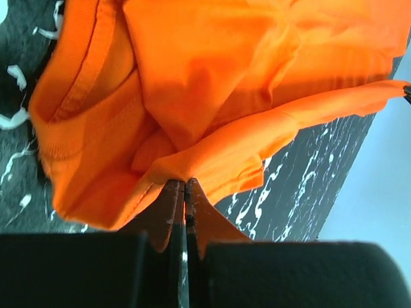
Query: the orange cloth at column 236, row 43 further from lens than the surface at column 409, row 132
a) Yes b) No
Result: b)
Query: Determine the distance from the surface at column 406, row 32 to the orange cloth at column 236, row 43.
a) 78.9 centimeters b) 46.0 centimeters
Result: b)
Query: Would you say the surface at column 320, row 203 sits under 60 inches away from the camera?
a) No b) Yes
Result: b)
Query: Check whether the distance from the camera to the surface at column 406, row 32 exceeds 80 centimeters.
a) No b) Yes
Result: a)
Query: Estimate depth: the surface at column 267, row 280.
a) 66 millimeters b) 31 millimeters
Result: b)
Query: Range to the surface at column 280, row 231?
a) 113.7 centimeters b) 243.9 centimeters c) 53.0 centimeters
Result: c)
